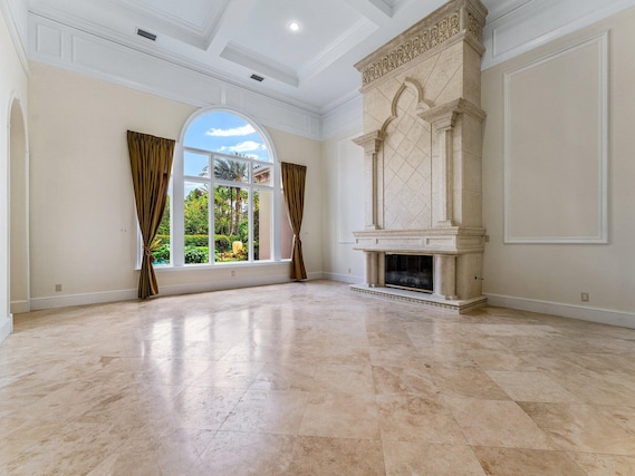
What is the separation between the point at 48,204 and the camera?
474 centimetres

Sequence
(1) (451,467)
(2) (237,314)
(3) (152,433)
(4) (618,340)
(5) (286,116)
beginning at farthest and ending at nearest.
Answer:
(5) (286,116) → (2) (237,314) → (4) (618,340) → (3) (152,433) → (1) (451,467)

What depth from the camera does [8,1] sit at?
3.52 metres

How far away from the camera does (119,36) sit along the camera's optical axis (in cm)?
521

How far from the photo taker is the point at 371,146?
18.9ft

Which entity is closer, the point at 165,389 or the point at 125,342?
the point at 165,389

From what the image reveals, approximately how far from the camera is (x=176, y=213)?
5890mm

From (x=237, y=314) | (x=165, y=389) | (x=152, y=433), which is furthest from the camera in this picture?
(x=237, y=314)

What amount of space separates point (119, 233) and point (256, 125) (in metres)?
3.67

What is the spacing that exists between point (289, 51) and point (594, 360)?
259 inches

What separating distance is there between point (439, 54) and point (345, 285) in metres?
4.78

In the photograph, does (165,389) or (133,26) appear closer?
(165,389)

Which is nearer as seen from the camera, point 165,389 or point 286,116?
point 165,389

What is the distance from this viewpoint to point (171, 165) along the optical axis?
5.71 meters

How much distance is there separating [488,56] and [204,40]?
4916 mm

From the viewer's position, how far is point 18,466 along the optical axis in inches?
56.9

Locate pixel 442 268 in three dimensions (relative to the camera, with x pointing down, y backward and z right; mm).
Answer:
(481, -4649, 2009)

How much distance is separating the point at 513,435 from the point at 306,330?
226cm

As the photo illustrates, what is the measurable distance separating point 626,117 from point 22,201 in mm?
8060

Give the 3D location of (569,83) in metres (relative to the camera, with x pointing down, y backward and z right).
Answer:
(-2.08, -3.83, 3.39)

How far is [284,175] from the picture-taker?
740cm

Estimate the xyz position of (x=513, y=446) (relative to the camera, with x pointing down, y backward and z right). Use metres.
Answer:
(1.07, -1.48, 1.01)

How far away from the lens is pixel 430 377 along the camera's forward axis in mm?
2250
